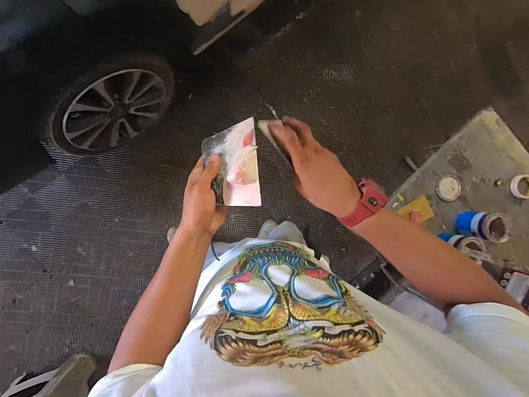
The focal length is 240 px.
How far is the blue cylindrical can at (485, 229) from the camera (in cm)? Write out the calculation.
Edges: (455, 220), (510, 231)
Real span ≈ 20.9 cm
Span in the image = √((510 - 455)² + (231 - 220)²) = 56 px
Depth = focal length · real span / span in the image = 240 · 20.9 / 56 = 89.6 cm
